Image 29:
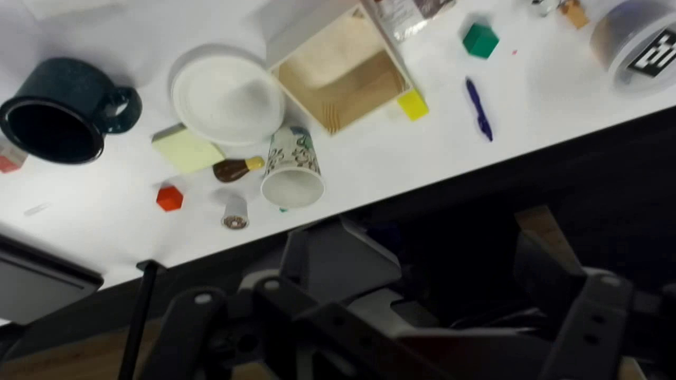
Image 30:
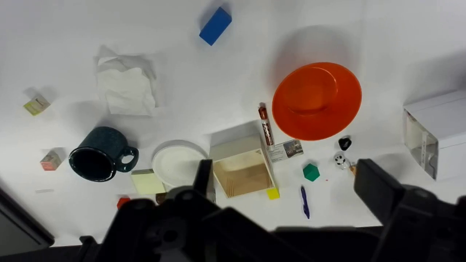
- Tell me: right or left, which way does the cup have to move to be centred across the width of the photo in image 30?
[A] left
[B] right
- B
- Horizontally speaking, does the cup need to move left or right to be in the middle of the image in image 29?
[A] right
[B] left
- A
